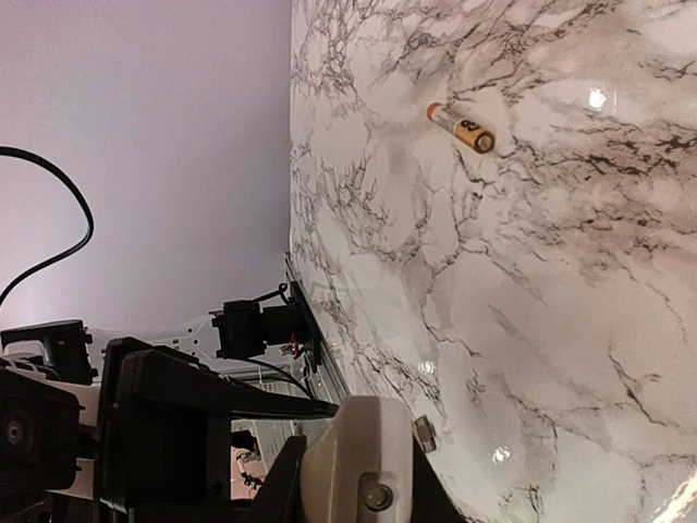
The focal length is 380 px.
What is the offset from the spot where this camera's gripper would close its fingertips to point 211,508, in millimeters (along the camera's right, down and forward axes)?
(-48, 38, 15)

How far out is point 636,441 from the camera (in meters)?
0.08

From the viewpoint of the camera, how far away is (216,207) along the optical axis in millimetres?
700

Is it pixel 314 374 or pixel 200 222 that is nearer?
pixel 314 374

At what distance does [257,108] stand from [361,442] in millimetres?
693

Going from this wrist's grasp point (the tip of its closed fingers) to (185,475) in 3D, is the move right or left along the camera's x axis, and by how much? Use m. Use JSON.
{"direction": "left", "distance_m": 0.070}

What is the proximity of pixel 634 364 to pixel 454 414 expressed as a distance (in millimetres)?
115

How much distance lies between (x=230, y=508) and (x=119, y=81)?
0.73 metres

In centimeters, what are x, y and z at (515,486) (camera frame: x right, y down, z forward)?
(7.6, 9.9, 13.0)

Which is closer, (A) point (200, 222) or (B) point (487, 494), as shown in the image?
(B) point (487, 494)

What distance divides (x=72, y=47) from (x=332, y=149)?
605 millimetres

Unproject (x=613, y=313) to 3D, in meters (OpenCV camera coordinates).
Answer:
(0.081, 0.016, 0.090)

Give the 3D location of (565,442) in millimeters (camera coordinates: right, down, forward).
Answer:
(80, 65, 106)

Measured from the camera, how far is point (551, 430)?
0.11 metres

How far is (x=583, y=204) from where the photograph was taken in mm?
99

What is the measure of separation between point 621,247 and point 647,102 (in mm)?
42

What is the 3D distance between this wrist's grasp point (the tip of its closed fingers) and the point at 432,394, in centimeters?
12.5

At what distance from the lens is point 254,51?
2.041 ft

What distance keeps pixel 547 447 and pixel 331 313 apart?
329mm

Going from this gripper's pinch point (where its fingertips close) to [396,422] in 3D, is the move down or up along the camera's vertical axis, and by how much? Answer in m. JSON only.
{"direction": "up", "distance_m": 0.020}

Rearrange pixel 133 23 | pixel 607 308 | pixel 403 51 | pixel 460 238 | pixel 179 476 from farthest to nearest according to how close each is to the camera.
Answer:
1. pixel 133 23
2. pixel 403 51
3. pixel 460 238
4. pixel 179 476
5. pixel 607 308

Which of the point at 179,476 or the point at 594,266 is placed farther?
the point at 179,476

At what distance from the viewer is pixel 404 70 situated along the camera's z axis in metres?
0.20

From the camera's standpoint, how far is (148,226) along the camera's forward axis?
2.207 feet

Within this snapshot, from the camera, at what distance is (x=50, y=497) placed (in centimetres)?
11.2

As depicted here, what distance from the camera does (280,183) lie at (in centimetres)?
71.8

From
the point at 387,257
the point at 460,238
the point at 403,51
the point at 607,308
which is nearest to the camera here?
the point at 607,308
